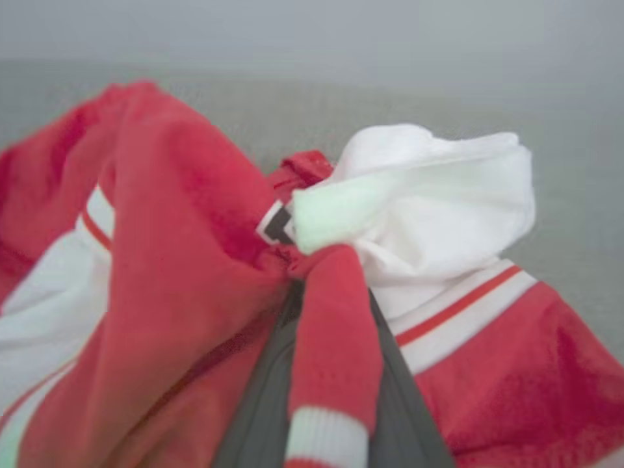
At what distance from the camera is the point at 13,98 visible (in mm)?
206

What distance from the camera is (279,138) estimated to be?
0.21 meters

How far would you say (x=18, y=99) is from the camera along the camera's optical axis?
0.21m

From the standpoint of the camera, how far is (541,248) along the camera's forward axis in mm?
199

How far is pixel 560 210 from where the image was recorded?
21.7 cm

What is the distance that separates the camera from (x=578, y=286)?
191 millimetres

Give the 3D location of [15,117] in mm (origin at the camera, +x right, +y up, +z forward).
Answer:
(-183, 72, 199)

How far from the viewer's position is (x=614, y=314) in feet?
0.61

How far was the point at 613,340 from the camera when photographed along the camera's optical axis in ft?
0.58

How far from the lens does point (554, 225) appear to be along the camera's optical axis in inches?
8.25
